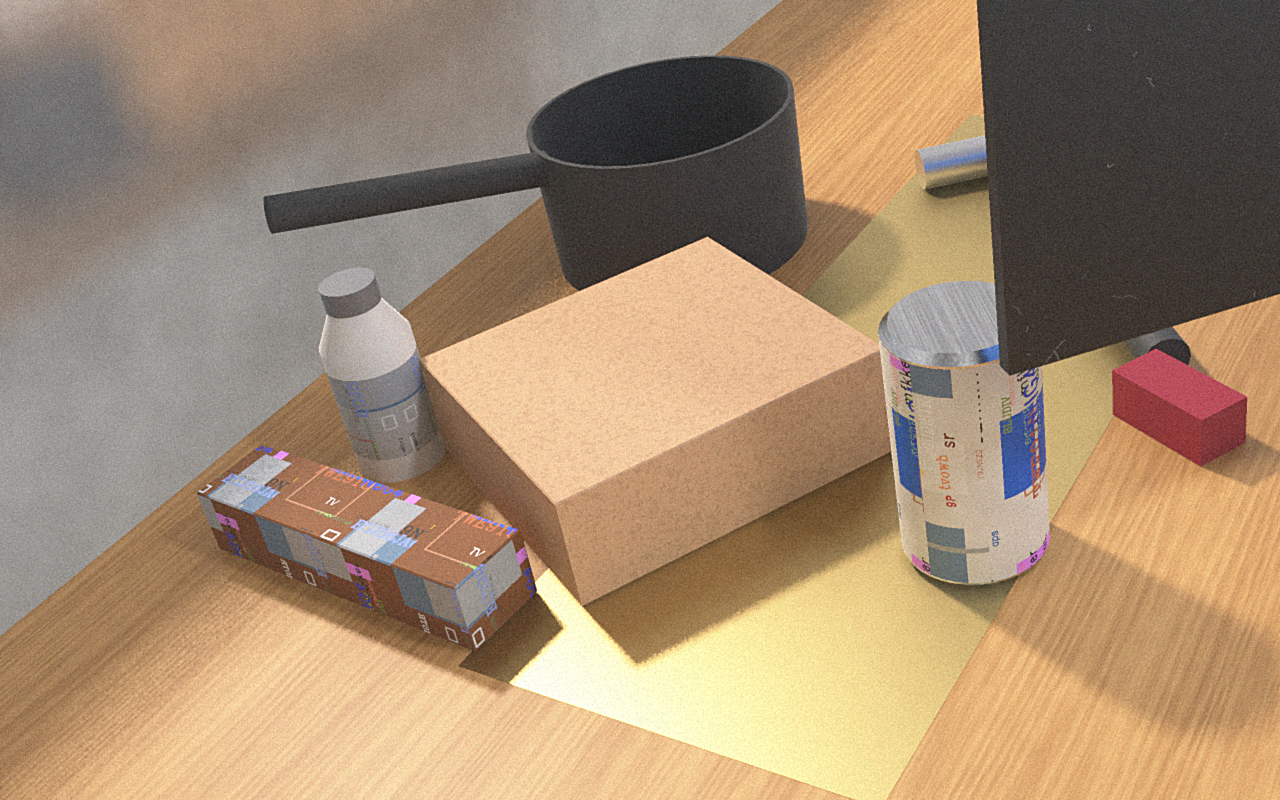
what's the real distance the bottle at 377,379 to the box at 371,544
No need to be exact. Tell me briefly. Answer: It's about 110 mm.
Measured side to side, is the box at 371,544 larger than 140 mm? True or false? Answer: false
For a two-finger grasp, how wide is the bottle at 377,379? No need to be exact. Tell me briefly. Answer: I'd put it at 47 mm.
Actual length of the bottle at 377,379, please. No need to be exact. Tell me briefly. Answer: 118 mm.
